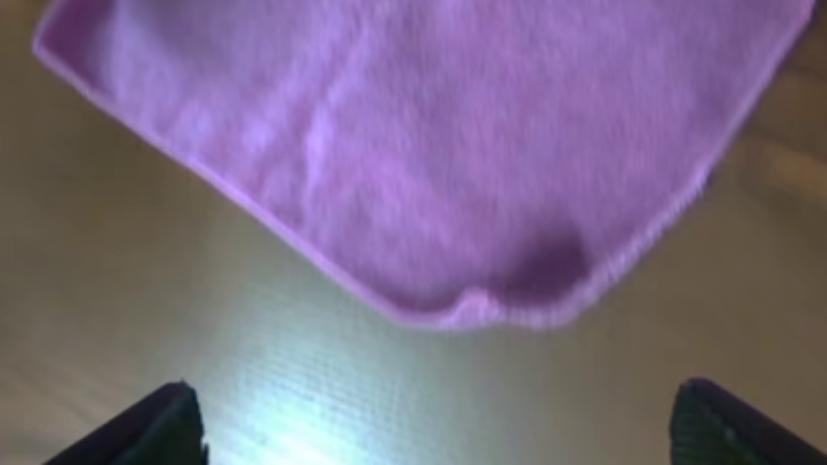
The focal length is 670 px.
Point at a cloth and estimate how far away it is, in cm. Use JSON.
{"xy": [441, 25], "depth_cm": 27.7}
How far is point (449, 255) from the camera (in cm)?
26.8
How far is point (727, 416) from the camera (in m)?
0.080
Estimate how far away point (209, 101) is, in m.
0.300
